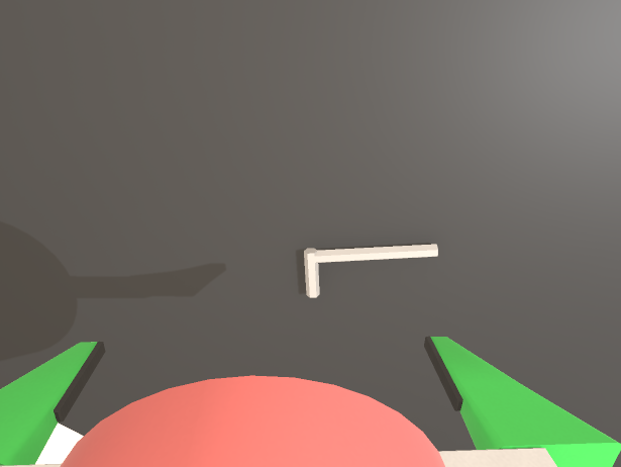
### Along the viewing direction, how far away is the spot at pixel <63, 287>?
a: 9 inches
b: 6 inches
a

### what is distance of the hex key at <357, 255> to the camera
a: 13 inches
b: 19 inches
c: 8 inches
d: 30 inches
c

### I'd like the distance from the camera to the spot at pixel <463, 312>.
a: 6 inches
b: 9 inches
b

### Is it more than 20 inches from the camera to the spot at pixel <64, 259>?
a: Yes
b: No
b

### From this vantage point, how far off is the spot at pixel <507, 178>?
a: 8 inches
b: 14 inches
a

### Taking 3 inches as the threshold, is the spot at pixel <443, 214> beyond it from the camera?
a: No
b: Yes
b

